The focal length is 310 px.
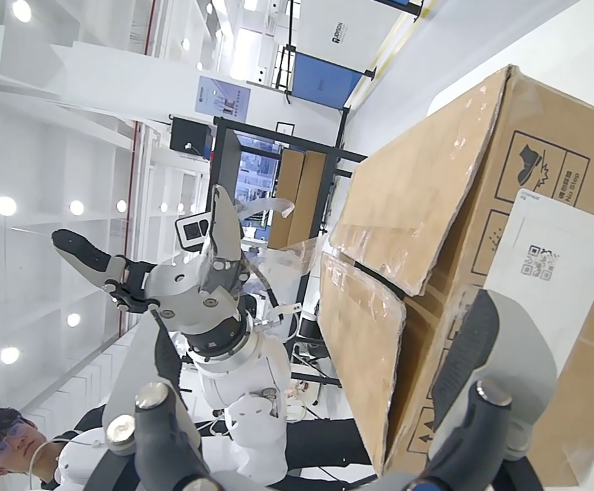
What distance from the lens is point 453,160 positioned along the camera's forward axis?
0.17m

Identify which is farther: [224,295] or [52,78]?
[52,78]

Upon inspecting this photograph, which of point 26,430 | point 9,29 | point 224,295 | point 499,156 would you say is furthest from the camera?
point 9,29

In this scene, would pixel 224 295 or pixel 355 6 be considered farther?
pixel 355 6

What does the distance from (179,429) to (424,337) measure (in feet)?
0.46

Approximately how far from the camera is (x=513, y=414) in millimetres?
67

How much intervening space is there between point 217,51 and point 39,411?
617.4 centimetres

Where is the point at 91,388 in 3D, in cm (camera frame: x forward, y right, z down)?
(397.3, -259.9, 180.8)

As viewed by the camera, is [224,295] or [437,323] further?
[224,295]

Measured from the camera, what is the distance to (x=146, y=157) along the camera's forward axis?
5766mm

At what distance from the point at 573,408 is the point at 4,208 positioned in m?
4.87

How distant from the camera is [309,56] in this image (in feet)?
9.70

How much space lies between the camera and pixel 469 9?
151.8 centimetres

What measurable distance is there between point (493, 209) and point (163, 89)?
14.305 ft

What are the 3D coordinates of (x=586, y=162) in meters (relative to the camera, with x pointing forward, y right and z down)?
(0.147, 0.151, -0.044)

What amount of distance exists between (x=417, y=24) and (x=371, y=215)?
2.56 metres

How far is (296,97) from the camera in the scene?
375.3cm

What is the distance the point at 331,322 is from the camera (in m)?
0.36

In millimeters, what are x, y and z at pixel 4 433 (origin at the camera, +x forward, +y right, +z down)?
(915, -883, 562)

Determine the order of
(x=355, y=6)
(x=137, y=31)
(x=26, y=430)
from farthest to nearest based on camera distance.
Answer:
(x=137, y=31), (x=355, y=6), (x=26, y=430)

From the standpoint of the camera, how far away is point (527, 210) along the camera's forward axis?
0.15 meters

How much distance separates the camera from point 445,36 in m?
1.71

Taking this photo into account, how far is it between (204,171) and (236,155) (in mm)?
5579
